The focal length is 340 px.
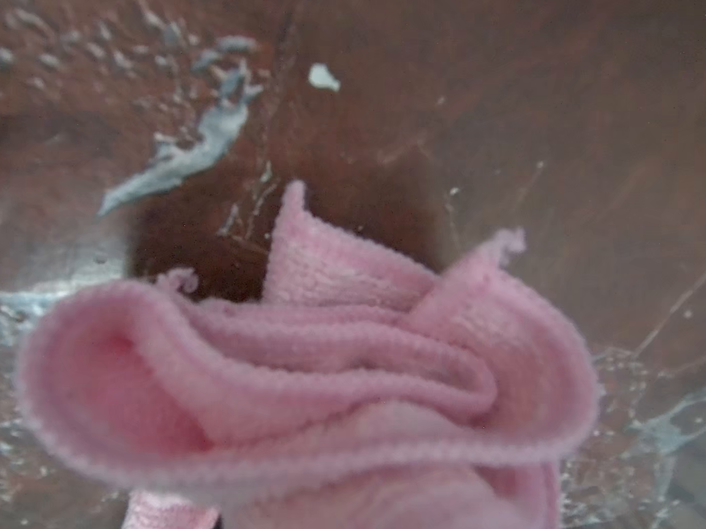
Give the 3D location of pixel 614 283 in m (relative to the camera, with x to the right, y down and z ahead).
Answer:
(0.067, 0.005, 0.099)

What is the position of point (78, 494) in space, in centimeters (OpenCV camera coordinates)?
(-8.2, 6.4, 9.2)

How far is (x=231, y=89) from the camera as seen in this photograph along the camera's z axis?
0.190ft

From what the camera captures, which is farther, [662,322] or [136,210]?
[662,322]

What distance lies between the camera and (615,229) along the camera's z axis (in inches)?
3.57

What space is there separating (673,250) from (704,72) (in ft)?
0.131

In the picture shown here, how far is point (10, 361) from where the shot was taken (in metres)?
0.070

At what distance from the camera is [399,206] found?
7.5 centimetres

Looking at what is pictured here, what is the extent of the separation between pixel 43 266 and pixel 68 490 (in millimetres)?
71

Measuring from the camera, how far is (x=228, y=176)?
6.4 cm

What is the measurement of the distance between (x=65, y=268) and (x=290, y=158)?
5.1cm

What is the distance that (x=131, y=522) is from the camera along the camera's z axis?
3.33 inches

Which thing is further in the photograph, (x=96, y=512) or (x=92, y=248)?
(x=96, y=512)

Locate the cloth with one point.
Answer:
(308,387)

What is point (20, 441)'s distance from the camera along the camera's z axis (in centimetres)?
8.0

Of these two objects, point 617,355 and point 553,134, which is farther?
point 617,355

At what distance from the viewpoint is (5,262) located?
61 millimetres

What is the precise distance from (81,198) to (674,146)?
124mm
